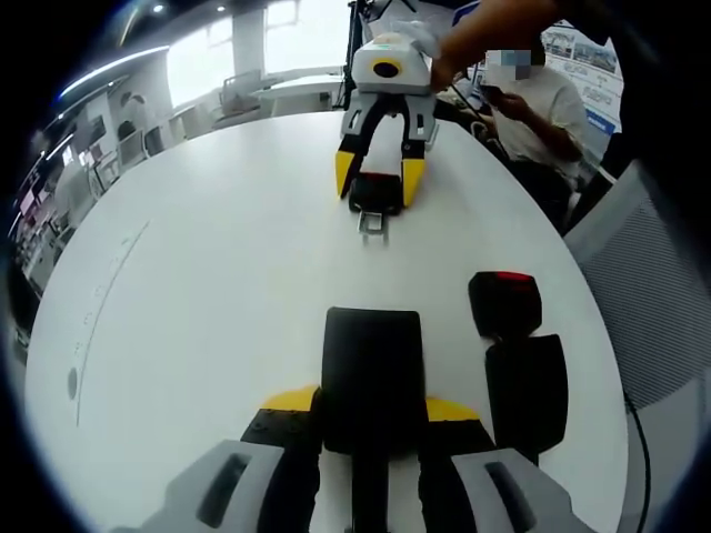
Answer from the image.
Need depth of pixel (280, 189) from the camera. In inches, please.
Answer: 9.8 inches
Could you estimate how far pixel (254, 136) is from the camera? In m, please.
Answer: 0.394 metres
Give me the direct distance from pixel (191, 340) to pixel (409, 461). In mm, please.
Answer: 165 millimetres
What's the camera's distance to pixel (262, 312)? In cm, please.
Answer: 15.4 centimetres
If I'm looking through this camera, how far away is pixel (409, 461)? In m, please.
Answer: 0.103 metres
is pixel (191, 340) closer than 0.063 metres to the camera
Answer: No
